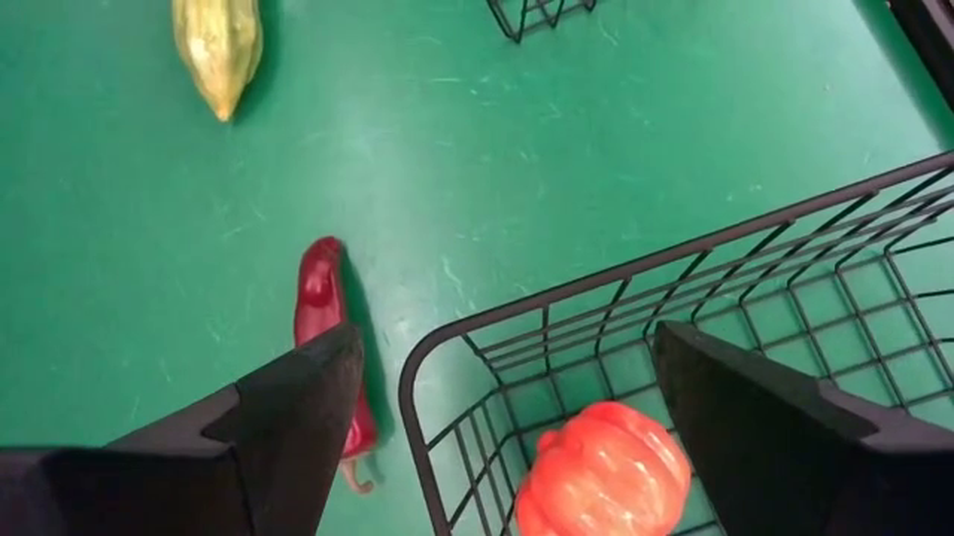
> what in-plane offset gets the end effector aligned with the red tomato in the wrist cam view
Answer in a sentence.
Adjust 4.2 cm to the right and 9.8 cm down.
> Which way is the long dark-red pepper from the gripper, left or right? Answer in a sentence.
The answer is left.
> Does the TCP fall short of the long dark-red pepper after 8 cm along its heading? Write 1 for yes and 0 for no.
1
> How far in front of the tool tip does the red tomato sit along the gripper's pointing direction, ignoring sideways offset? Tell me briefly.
Approx. 5.6 cm.
